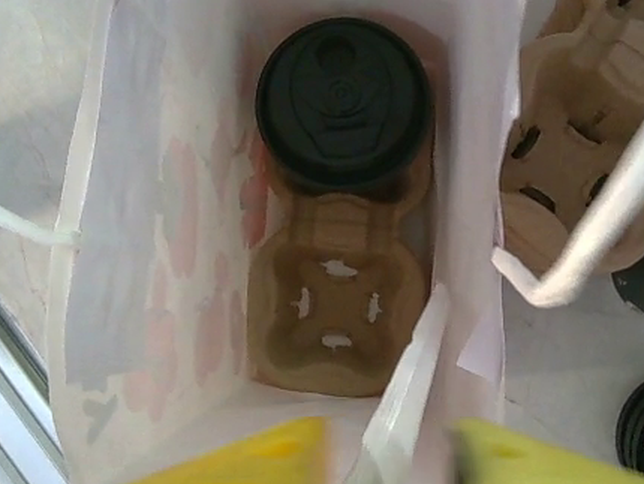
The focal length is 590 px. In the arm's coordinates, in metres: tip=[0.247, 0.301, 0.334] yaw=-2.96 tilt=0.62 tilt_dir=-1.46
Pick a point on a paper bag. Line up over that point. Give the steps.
Paper bag: at (165, 210)
Where the gripper would land: (364, 353)
Gap right in the picture: about -0.074 m
Gap up in the picture: about 0.060 m
Picture right, in the arm's axes = (cos(yaw), sin(yaw)) = (cos(-2.96), sin(-2.96)) = (-0.984, -0.181)
Picture up, in the arm's axes = (-sin(yaw), cos(yaw)) = (0.181, -0.984)
Move = gap right * picture right + gap up * picture up = -0.074 * (-0.984, -0.181) + 0.060 * (0.181, -0.984) = (0.084, -0.046) m
Target = tip + move = (0.247, 0.301) + (0.084, -0.046) = (0.331, 0.255) m
Distance to move = sqrt(0.084^2 + (-0.046)^2) = 0.096 m
Lined up already (within 0.02 m)? 0.096 >= 0.02, so no
